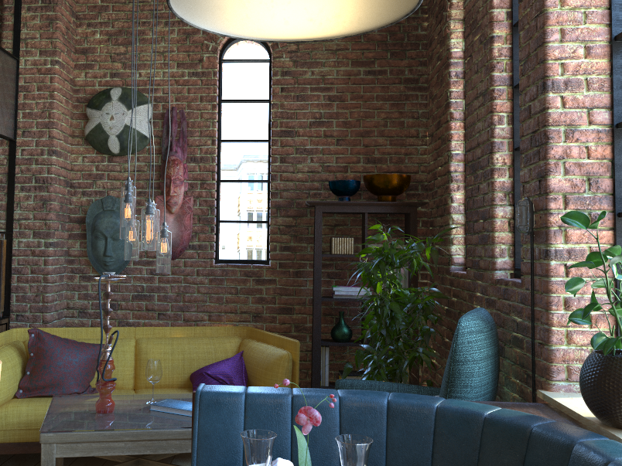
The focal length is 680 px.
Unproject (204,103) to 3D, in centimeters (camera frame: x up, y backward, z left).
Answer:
(99, -508, 80)

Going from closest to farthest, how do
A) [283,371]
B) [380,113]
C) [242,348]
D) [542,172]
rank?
1. [542,172]
2. [283,371]
3. [242,348]
4. [380,113]

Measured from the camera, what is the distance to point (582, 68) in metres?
2.78

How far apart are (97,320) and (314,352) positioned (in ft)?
5.42

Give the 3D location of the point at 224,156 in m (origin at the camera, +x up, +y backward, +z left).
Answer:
(0.59, -5.19, 0.66)

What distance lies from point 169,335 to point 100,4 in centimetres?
260

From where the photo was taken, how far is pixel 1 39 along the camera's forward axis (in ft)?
15.3

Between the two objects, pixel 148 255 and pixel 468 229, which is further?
pixel 148 255

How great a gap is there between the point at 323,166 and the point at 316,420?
12.3ft

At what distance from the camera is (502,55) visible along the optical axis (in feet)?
11.5

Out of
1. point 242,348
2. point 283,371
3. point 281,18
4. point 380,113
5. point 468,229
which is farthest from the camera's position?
point 380,113

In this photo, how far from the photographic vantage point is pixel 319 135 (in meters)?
5.09

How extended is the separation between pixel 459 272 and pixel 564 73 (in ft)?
5.47

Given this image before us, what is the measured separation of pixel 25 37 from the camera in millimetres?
4677

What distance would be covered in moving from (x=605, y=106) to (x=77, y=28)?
12.7 feet

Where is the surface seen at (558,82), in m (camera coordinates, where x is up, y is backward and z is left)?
(0.59, -2.78, -0.96)

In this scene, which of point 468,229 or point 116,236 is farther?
point 116,236

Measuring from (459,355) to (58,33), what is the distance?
3614 millimetres

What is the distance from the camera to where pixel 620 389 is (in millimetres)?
2168

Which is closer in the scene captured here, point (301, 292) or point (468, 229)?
point (468, 229)

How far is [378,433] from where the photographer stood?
2.48m

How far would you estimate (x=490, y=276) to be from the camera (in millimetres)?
3509

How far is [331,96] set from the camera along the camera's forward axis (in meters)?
5.09
